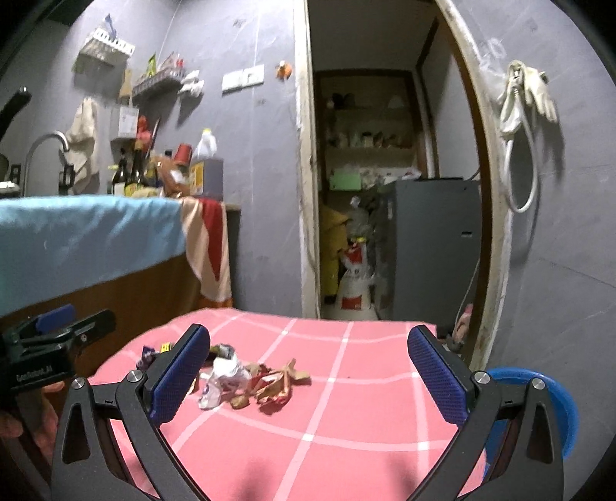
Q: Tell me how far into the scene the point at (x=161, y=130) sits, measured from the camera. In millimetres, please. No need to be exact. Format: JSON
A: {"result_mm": 781}
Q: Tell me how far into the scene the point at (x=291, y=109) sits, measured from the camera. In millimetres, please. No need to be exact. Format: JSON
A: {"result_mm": 692}
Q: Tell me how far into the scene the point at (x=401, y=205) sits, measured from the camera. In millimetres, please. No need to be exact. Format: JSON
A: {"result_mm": 1013}
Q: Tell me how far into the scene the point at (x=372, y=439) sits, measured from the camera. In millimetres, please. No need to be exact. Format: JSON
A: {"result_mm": 163}
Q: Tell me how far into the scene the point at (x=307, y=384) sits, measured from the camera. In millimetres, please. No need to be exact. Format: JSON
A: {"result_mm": 263}
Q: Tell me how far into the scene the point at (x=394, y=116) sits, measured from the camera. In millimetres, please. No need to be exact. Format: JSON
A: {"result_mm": 1729}
